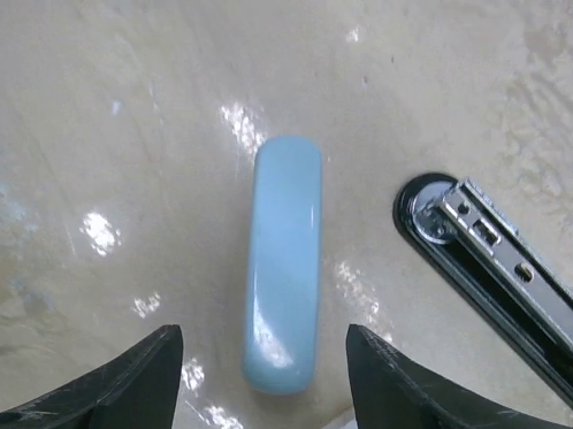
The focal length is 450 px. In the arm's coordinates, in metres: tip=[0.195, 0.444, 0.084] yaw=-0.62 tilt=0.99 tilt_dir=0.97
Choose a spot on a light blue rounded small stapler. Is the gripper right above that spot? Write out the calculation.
Light blue rounded small stapler: at (280, 322)
Where the gripper would land: (265, 335)
Offset right in the picture: about 0.005 m
Offset up in the picture: about 0.005 m
Picture right, in the arm's axes = (cos(yaw), sin(yaw)) = (cos(-0.62), sin(-0.62)) = (0.814, -0.581)
Picture up, in the arm's axes = (-sin(yaw), cos(yaw)) = (0.581, 0.814)
Move = offset right * picture right + offset up * picture up = 0.005 * (0.814, -0.581) + 0.005 * (0.581, 0.814) = (0.007, 0.001) m
Goal = tip + move = (0.195, 0.444) + (0.007, 0.001) = (0.202, 0.445) m
Length of the move = sqrt(0.007^2 + 0.001^2) = 0.007 m
Lined up (within 0.02 m)? 0.007 < 0.02, so yes
